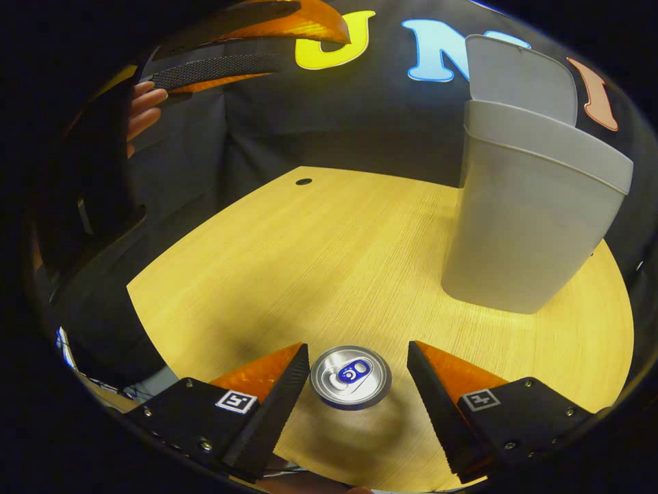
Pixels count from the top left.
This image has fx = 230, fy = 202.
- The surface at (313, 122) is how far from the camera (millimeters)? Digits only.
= 610
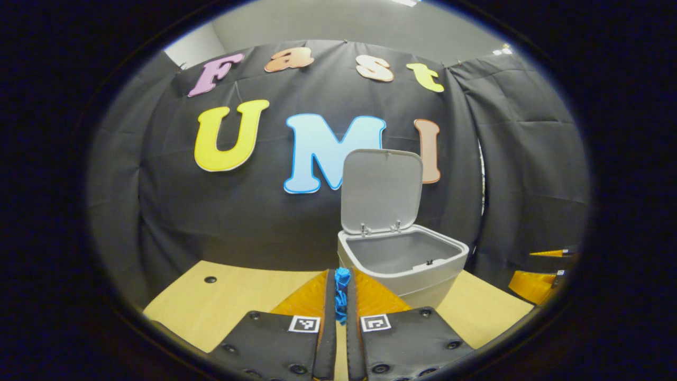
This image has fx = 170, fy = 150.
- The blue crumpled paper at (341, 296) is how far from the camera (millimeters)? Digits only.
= 94
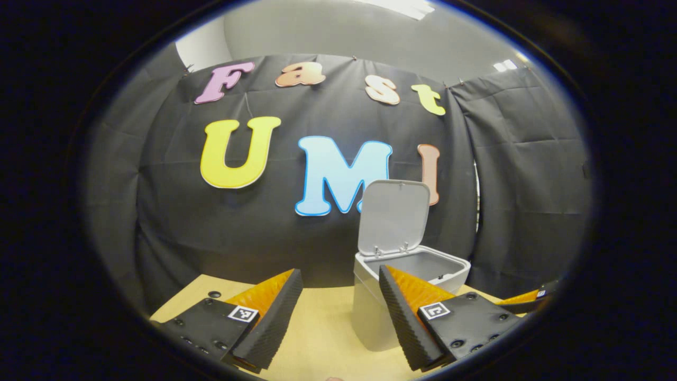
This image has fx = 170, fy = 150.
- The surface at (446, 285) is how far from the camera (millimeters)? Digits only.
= 223
